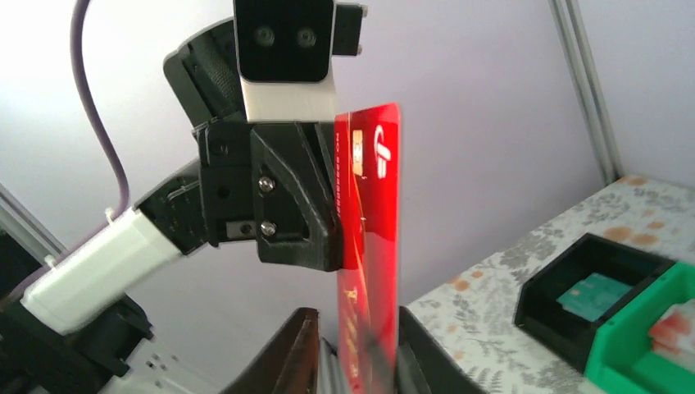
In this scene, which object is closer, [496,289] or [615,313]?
[615,313]

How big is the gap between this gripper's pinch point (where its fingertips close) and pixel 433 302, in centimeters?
65.6

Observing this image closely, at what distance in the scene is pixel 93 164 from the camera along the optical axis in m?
0.59

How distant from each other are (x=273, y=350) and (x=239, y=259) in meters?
0.66

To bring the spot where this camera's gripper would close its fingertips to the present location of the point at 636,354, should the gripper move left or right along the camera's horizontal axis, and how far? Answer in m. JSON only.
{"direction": "right", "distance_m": 0.353}

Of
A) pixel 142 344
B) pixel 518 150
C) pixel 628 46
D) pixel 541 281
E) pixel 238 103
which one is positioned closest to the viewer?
pixel 238 103

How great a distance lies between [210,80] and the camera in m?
0.23

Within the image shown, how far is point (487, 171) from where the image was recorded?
0.72 metres

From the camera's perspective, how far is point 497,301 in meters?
0.63

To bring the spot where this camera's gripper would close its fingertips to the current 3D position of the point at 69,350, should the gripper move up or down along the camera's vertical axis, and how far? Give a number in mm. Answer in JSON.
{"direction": "down", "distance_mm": 108}

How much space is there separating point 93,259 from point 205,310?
0.46m

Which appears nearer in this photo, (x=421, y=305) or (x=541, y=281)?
(x=541, y=281)

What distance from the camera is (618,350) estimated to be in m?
0.42

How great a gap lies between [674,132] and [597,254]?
26.7 cm

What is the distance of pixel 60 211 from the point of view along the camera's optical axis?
0.61m

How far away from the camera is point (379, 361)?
0.09m

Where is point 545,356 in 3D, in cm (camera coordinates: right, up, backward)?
(28.2, -22.5, -50.1)

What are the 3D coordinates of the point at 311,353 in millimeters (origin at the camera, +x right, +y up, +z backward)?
(-9, -36, -82)

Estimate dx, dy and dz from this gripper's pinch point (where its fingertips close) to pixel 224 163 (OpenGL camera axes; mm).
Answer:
(-61, 51, -72)

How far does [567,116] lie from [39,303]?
34.08 inches

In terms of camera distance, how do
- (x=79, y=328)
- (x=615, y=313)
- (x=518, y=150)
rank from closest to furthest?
(x=79, y=328)
(x=615, y=313)
(x=518, y=150)

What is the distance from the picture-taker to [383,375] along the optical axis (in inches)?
3.28

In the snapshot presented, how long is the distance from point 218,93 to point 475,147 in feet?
1.90

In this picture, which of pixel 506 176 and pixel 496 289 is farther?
pixel 506 176

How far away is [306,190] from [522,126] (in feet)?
2.29

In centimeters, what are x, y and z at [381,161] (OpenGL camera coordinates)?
(0.7, 0.8, -7.5)

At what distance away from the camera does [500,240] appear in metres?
0.78
